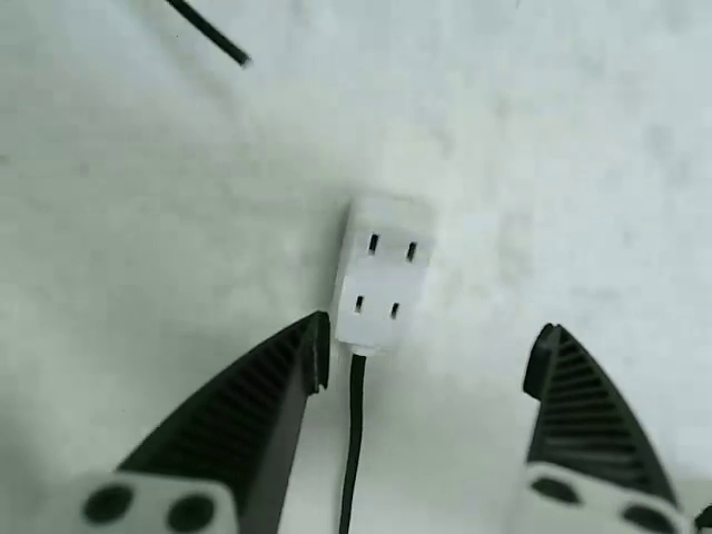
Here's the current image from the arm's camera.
Estimate the distance that separates pixel <18, 300> and pixel <69, 425>. Report lengths in millimeters. No need to be exact.
Roughly 68 millimetres.

Say which is more distant from the camera: pixel <366, 488> or pixel <169, 203>.
Pixel <366, 488>.

Which lies at a shorter distance from the camera: pixel <470, 56> or pixel <18, 300>?
Pixel <470, 56>.

Pixel <625, 106> is how far from the camera? Report lengths in millimeters. No need to be exact.
Roughly 155 millimetres.

